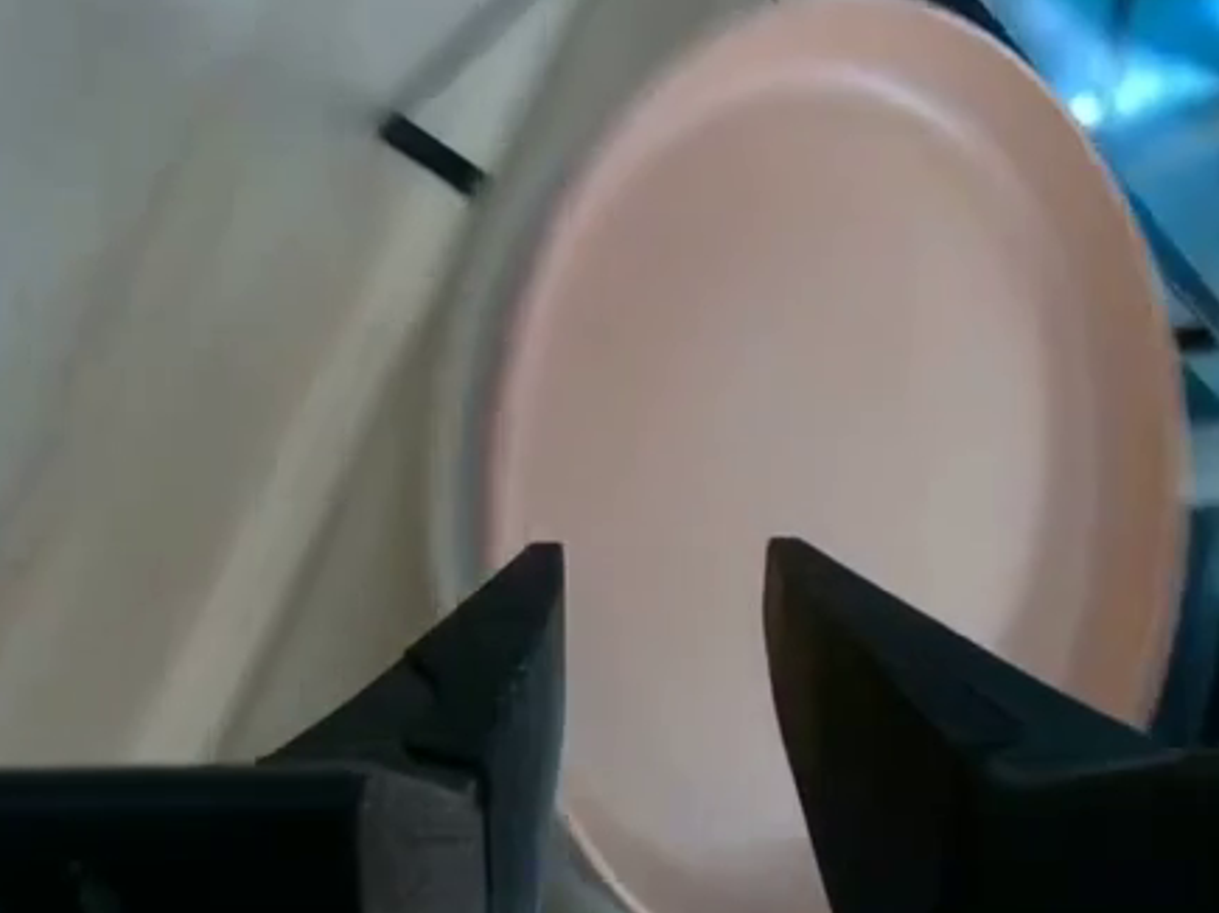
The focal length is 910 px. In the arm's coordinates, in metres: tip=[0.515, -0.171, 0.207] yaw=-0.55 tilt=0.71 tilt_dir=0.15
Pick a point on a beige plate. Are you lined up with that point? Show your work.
Beige plate: at (839, 351)
Spot straight below the gripper: (255, 525)
Offset right in the image: about 0.094 m
Offset up in the image: about 0.044 m
Image right, in the arm's axes = (cos(yaw), sin(yaw)) = (cos(-0.55), sin(-0.55)) = (0.853, -0.523)
Image up, in the arm's axes = (-sin(yaw), cos(yaw)) = (0.523, 0.853)
Move = offset right * image right + offset up * image up = 0.094 * (0.853, -0.523) + 0.044 * (0.523, 0.853) = (0.103, -0.012) m
Goal = tip + move = (0.515, -0.171) + (0.103, -0.012) = (0.618, -0.183) m
Distance to move = sqrt(0.103^2 + (-0.012)^2) = 0.104 m
Lined up (within 0.02 m)? 0.104 >= 0.02, so no
